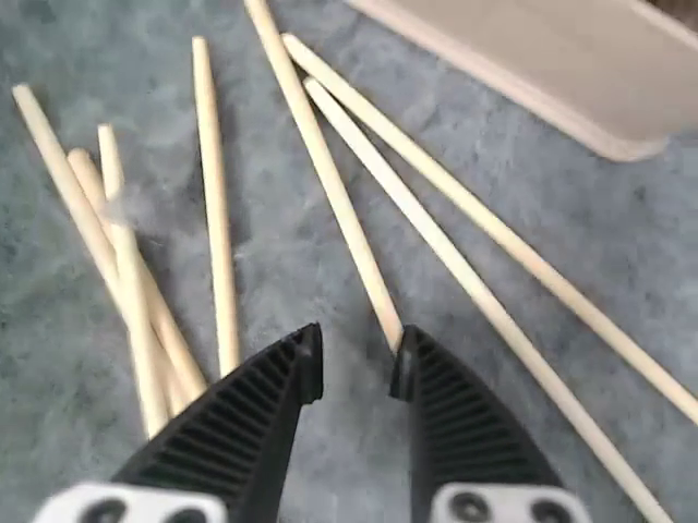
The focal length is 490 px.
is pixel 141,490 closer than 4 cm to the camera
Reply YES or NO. NO
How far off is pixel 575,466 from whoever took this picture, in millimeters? roughly 159 mm
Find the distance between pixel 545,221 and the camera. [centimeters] roughly 15.8 cm
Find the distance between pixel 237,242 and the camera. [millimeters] roughly 149 mm
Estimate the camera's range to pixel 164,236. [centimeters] roughly 14.7 cm
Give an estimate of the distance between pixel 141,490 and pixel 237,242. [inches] roughly 3.4 in
